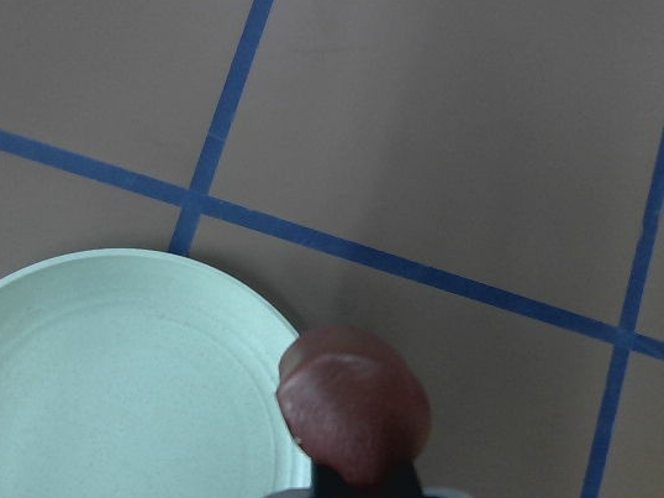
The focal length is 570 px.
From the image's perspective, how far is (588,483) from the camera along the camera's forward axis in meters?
0.30

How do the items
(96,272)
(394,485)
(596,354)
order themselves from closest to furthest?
(394,485)
(96,272)
(596,354)

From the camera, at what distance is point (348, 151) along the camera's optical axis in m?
0.30

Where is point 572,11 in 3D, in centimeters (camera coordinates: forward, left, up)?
(32.6, -13.5, 13.3)

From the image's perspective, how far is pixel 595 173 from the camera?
1.051 feet

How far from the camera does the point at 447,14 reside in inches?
12.39

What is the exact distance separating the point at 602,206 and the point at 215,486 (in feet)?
0.82

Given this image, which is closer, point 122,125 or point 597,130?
point 122,125

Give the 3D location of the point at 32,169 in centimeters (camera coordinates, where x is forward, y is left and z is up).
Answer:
(27.6, 14.7, 3.9)

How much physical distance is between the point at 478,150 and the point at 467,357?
11.1 cm

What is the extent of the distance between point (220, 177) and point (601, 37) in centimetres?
22.8

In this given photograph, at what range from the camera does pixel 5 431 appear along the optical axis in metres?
0.26

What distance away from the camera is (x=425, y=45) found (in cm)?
31.1

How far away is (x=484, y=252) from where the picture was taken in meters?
0.31

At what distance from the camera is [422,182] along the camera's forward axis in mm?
305

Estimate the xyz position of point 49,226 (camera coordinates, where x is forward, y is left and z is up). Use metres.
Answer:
(0.275, 0.138, 0.011)

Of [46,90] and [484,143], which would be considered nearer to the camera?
[46,90]

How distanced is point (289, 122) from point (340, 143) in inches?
1.12

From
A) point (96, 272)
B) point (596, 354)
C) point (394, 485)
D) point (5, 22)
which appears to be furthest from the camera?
point (596, 354)

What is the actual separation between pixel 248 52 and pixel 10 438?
22.1cm

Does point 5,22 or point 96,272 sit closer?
point 96,272

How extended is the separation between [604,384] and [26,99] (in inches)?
13.10

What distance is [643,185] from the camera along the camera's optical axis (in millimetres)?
324
